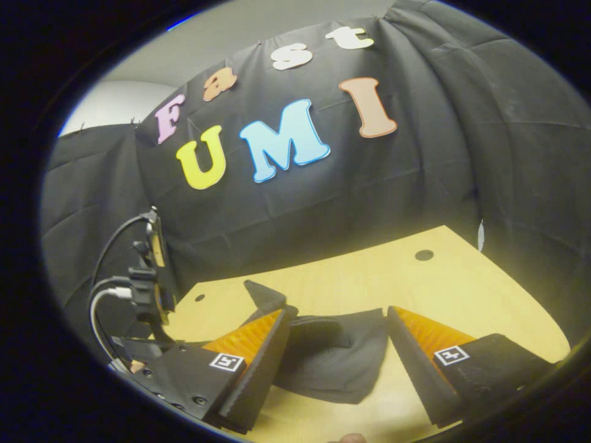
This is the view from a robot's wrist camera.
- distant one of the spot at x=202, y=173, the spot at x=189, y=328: the spot at x=202, y=173
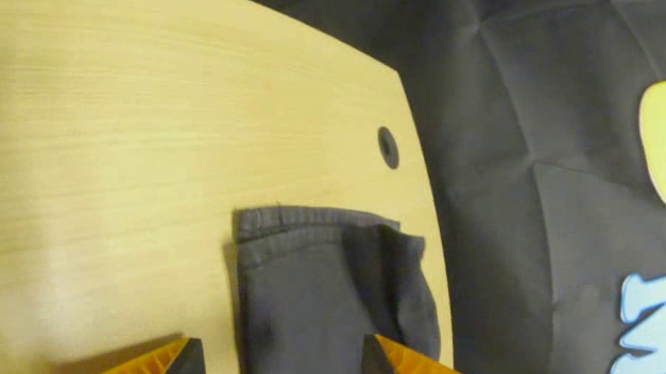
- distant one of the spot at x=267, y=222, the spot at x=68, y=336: the spot at x=267, y=222
